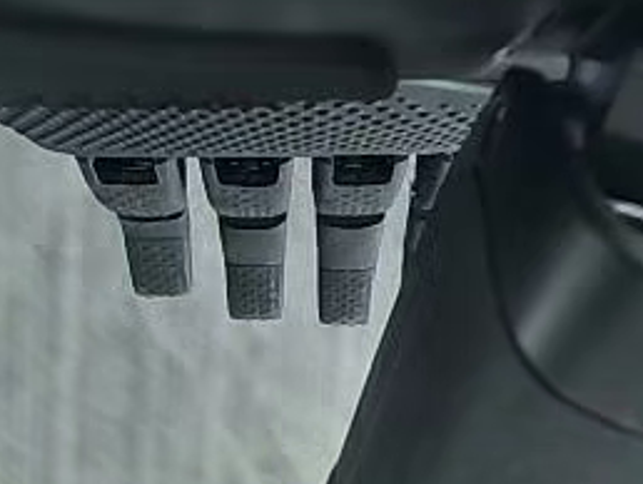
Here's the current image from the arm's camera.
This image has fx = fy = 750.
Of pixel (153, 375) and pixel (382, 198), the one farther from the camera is pixel (153, 375).
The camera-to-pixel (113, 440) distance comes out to 27.0 inches.
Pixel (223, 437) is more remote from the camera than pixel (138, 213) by 22.9 inches.
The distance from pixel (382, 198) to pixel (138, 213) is 2.3 inches.
